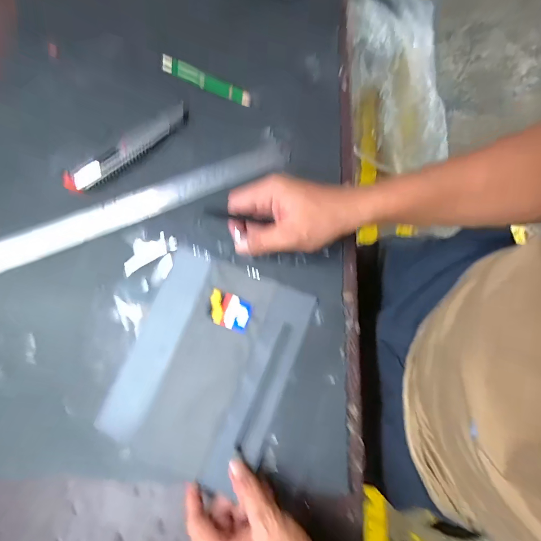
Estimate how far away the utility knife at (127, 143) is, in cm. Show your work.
Edges: (65, 189), (188, 112)
Actual span across the view ≈ 18.5 cm
Span in pixels = √((188 - 65)² + (189 - 112)²) = 145 px
Focal length ≈ 330 px
Depth = focal length · actual span / span in pixels = 330 · 18.5 / 145 = 42.1 cm
